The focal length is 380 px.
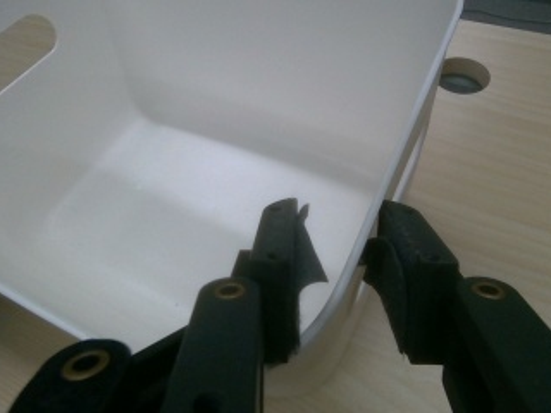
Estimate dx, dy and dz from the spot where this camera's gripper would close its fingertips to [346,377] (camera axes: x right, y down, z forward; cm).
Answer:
(2.3, 9.0, 9.7)

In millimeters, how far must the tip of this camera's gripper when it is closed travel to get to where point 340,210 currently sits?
149

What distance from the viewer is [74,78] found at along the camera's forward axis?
0.275m

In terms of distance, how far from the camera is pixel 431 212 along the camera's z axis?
254 millimetres

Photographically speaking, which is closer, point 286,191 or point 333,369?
point 333,369

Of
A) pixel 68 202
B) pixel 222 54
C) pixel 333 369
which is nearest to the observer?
pixel 333 369

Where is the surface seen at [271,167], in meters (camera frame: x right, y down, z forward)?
(-0.003, -0.029, 0.282)

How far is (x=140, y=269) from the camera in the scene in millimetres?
257

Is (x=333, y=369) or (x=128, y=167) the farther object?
(x=128, y=167)

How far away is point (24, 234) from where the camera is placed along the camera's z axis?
269mm

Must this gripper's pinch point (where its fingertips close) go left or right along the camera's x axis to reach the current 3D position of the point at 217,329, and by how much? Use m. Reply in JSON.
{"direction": "left", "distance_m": 0.027}

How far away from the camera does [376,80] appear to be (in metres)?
0.220

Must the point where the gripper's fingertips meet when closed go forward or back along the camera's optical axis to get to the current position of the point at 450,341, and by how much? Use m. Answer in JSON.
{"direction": "back", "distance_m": 0.041}

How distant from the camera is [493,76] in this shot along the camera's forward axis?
1.013 ft

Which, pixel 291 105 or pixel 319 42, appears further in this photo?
pixel 291 105

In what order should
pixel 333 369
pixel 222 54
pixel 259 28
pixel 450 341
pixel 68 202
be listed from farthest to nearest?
pixel 68 202 > pixel 222 54 > pixel 259 28 > pixel 333 369 > pixel 450 341

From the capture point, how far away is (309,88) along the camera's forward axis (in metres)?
0.247

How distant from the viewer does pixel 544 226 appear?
0.235m

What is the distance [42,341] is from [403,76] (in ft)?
0.912

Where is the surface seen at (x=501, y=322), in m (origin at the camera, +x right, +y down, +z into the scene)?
(0.037, 0.019, 0.059)

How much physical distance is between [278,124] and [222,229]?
0.086m

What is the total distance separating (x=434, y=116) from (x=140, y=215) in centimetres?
24.2

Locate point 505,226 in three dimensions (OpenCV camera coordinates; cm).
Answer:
(15.5, 1.3, 23.9)

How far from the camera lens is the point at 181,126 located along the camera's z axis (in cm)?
31.0

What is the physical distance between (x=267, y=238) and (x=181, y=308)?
0.175 m

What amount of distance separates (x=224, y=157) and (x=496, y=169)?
204 millimetres

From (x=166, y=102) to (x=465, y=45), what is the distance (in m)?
0.273
